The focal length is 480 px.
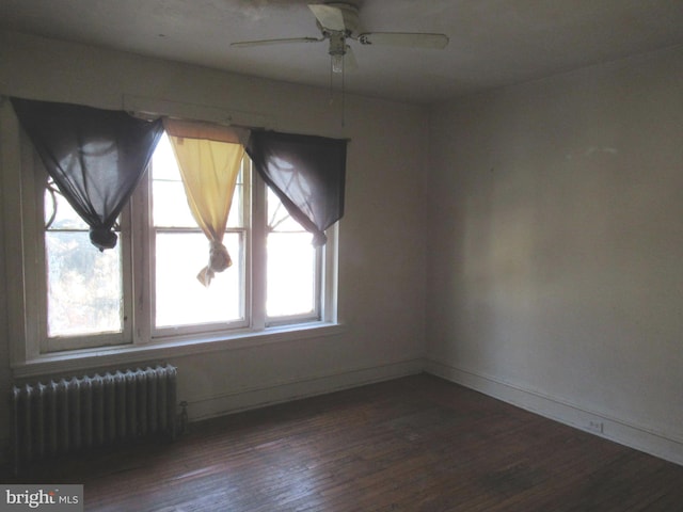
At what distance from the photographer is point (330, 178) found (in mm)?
4219

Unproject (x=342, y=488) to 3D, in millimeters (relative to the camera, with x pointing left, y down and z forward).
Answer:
(-3, 1366, 2816)

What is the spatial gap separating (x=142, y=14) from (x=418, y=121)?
2854 millimetres

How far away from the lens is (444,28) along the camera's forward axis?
2.79 m

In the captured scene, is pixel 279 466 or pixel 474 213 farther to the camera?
pixel 474 213

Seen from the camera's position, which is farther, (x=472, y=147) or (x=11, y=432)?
(x=472, y=147)

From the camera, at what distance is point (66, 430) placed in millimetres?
3033

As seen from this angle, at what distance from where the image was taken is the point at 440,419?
12.4 feet

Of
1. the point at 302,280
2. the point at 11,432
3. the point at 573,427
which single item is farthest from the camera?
the point at 302,280

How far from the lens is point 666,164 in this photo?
3111mm

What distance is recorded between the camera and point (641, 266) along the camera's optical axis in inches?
128

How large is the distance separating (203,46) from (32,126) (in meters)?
1.18

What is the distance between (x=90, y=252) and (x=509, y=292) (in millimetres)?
3297

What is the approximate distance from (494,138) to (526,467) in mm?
2647

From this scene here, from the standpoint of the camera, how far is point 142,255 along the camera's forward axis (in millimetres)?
3482

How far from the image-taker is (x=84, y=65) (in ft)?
10.4

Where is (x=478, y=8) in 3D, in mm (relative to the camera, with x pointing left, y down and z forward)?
(-724, -1311, 2527)

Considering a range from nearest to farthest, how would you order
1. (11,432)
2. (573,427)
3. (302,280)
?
(11,432), (573,427), (302,280)

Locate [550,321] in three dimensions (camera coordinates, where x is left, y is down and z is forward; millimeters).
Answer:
(-1655, 521, 3795)

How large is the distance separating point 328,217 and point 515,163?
1653 mm

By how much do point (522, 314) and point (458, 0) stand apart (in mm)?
2546

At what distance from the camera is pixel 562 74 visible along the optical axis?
3.64m
